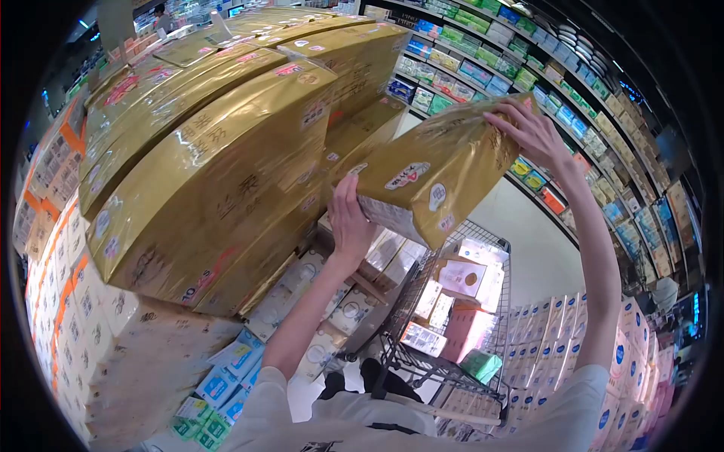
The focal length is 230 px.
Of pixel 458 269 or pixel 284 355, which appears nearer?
pixel 284 355

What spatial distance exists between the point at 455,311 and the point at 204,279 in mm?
1077

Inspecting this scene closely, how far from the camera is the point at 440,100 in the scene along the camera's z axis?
2.20 m

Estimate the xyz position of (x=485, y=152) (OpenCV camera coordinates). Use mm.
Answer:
(171, -113, 292)

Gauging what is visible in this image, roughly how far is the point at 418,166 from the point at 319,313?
0.940 ft

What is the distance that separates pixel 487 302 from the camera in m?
0.84

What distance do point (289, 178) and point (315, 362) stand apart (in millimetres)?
576

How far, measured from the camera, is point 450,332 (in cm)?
102.2

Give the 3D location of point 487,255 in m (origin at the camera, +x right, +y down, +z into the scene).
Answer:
(0.562, 0.118, 0.976)

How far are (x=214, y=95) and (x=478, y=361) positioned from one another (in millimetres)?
1041

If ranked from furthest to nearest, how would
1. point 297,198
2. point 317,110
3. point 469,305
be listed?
point 469,305 > point 297,198 > point 317,110

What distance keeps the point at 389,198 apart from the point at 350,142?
1.220ft

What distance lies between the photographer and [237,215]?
0.31 metres

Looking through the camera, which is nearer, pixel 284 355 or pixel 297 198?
pixel 284 355

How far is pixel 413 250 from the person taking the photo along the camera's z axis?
76.9 centimetres

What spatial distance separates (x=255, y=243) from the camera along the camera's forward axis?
17.25 inches

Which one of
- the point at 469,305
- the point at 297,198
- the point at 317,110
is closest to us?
the point at 317,110

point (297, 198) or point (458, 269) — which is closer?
point (297, 198)

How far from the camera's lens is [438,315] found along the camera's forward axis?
0.90 m

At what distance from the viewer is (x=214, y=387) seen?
507mm

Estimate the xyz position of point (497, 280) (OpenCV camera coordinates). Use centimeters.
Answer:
(58.2, 22.5, 90.8)

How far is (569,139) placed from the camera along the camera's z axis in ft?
5.32

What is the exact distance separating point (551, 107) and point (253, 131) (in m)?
2.48
